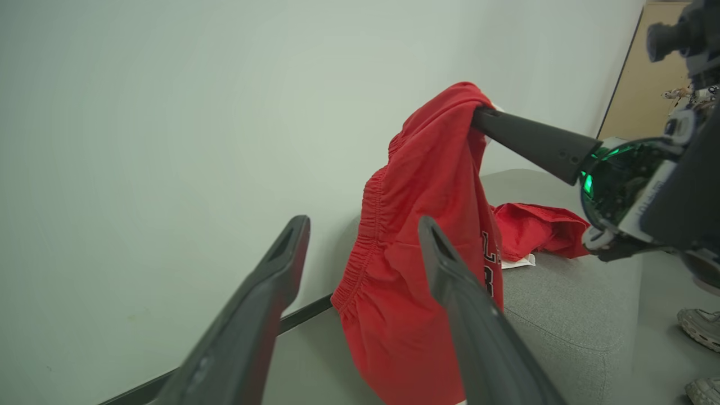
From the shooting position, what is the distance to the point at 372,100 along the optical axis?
595 millimetres

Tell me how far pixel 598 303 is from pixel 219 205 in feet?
2.06

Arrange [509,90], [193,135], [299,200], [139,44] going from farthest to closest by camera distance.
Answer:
[509,90], [299,200], [193,135], [139,44]

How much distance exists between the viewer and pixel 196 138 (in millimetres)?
401

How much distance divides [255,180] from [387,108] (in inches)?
13.56

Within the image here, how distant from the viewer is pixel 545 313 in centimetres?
38.3

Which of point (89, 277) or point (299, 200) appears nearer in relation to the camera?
point (89, 277)

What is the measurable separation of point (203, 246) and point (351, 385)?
419 mm

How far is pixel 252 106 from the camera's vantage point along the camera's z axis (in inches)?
17.18

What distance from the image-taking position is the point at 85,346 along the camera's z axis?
0.40 m

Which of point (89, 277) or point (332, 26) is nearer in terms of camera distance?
point (89, 277)

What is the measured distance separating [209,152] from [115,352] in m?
0.38

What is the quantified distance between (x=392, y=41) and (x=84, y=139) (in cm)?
54.8

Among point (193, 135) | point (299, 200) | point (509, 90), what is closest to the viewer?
point (193, 135)

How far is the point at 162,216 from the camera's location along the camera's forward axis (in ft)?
1.35

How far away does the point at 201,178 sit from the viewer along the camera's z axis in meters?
0.43

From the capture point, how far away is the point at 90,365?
0.41m

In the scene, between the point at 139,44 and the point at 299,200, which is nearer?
the point at 139,44

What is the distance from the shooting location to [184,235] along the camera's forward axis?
17.53 inches

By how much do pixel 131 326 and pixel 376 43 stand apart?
68.8 cm

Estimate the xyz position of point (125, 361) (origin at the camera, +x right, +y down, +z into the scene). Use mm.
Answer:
(-418, 261, 454)

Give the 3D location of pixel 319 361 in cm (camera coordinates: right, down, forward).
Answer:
(-9.6, 33.9, 61.8)

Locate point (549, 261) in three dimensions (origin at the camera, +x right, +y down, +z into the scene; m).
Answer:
(0.328, 0.081, 0.464)
